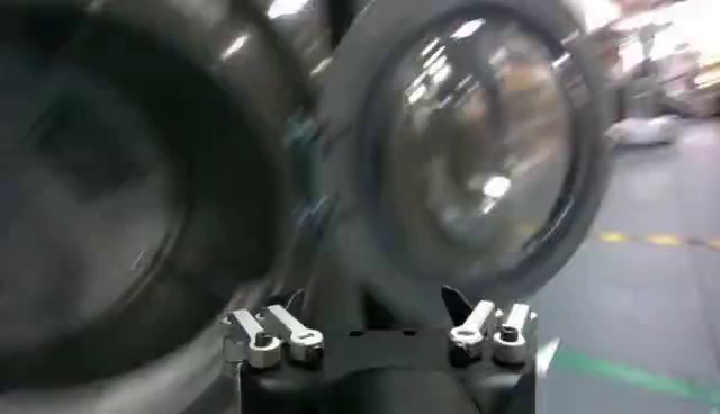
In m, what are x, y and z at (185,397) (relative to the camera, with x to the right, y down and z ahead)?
(-0.190, 0.200, 0.397)

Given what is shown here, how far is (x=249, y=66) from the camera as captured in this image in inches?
17.58

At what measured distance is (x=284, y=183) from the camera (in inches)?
20.52

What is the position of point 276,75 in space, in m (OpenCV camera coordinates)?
(-0.107, -0.171, 0.466)

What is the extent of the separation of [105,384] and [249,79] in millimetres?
368

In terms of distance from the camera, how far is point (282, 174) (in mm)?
518

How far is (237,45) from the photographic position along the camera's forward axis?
43.1 cm

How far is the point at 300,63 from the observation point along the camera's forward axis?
0.47m

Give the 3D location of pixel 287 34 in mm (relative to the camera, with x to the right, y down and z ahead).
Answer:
(-90, -217, 452)

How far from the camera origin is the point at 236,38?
0.43 m

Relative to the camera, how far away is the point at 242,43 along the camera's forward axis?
17.03 inches

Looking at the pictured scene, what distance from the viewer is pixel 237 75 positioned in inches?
17.55

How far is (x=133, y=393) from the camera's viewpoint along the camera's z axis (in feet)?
1.25
